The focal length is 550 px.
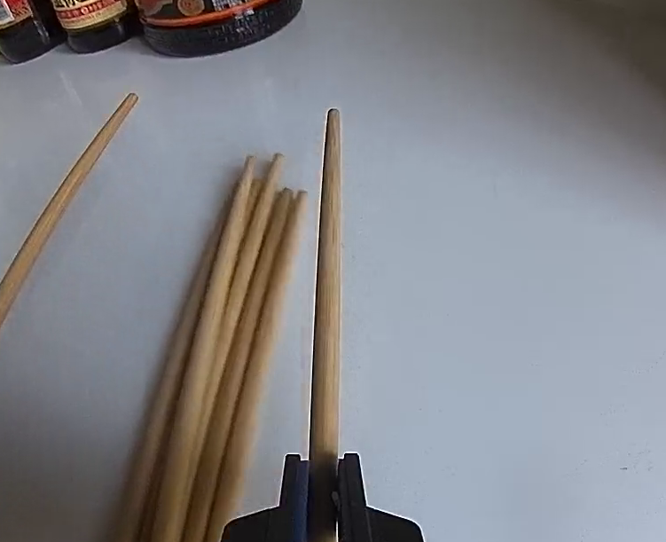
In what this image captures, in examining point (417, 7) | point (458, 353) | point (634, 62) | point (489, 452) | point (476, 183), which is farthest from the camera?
point (417, 7)

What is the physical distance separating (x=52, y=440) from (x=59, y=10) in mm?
282

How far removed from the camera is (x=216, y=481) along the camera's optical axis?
5.85 inches

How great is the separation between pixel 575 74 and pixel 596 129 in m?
0.048

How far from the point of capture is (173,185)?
0.232 m

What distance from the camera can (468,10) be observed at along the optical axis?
11.97 inches

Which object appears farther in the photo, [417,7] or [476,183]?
[417,7]

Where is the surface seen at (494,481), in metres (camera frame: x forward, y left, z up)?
(0.145, -0.048, -0.060)

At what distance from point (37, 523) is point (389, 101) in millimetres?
230

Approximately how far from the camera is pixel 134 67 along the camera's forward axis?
0.998ft

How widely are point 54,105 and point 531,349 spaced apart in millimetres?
296

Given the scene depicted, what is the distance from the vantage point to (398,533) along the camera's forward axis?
0.280 feet

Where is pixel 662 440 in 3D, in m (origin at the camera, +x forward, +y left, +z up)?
(0.145, -0.106, -0.050)

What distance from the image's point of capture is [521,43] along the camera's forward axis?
277 mm

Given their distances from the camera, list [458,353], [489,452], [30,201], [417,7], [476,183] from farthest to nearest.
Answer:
[417,7], [30,201], [476,183], [458,353], [489,452]

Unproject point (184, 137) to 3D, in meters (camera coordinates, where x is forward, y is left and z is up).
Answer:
(0.252, 0.070, 0.066)

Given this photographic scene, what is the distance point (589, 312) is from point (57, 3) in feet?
1.148

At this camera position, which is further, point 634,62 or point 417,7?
point 417,7

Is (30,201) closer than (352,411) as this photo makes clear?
No

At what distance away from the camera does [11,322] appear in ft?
0.651

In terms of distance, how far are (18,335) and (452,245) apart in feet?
0.572

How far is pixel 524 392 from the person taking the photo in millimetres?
161

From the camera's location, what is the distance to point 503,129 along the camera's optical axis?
23.3 cm
